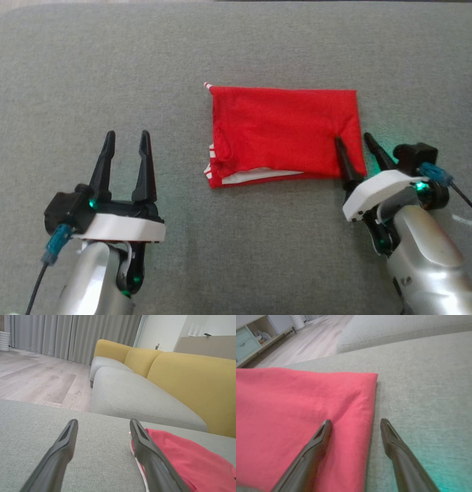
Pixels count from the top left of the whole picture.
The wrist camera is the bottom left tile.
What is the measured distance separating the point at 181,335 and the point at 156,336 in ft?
2.22

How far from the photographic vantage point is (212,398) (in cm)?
78.4

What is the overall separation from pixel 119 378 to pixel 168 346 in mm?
1305

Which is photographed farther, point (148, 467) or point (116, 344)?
point (116, 344)

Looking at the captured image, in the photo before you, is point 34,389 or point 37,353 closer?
point 34,389

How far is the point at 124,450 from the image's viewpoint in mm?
251

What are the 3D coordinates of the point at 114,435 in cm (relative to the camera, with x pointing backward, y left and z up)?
(-29.2, 0.8, -7.0)

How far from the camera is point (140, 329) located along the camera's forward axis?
3.23 metres

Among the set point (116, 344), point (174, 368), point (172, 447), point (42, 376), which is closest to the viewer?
point (172, 447)

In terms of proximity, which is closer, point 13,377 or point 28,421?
point 28,421

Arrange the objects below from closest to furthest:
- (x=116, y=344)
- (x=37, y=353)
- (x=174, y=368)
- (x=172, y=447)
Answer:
(x=172, y=447) < (x=174, y=368) < (x=116, y=344) < (x=37, y=353)

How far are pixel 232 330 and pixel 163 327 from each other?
39.30 inches

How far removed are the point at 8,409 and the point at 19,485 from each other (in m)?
0.22

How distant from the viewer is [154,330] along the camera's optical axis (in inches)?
98.58

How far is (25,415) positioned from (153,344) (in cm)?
249.0

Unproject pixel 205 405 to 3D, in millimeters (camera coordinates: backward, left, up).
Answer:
(-809, -496, -15)

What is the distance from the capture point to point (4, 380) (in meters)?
1.23

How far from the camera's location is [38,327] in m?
2.93

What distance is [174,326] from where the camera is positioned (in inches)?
75.16

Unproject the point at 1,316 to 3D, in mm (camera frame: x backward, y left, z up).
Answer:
(-2204, 2129, 1613)

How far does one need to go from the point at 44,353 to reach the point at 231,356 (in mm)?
3479

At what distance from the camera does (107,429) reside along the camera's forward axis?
1.024ft

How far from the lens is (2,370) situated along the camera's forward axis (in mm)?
1479
